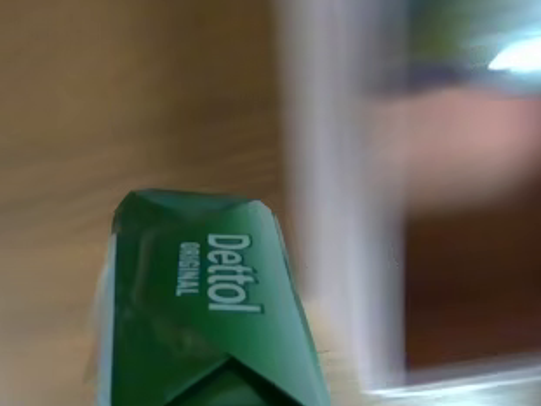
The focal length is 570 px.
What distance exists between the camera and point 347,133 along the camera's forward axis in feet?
0.758

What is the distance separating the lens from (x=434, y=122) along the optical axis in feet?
0.911

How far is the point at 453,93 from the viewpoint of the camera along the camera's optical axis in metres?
0.276

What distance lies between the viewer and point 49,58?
0.239 metres

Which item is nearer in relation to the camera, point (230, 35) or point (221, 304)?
point (221, 304)

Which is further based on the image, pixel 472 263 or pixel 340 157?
pixel 472 263

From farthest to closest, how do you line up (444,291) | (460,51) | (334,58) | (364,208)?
(444,291), (460,51), (334,58), (364,208)

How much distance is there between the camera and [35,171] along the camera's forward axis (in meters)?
0.247

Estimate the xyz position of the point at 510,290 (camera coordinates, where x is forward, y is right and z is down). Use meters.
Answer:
(0.295, 0.121, 0.044)

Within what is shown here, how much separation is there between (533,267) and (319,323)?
0.116m

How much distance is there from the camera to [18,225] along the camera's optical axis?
0.250 meters

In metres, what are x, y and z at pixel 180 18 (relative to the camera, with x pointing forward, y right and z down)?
(0.245, -0.040, -0.080)

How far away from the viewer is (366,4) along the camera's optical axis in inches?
8.10

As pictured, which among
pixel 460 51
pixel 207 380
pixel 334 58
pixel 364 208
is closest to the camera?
pixel 207 380

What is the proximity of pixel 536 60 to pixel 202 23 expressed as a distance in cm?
15.8

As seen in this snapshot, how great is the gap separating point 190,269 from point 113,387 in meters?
0.023

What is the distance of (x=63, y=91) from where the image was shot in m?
0.242

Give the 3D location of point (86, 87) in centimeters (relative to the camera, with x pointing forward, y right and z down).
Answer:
(24.4, -8.1, -5.0)

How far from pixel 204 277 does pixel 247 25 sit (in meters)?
0.194

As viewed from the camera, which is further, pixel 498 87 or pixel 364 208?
pixel 498 87

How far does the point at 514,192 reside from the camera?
293mm

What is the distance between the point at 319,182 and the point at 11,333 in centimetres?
16.5

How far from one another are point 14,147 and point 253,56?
0.114 meters
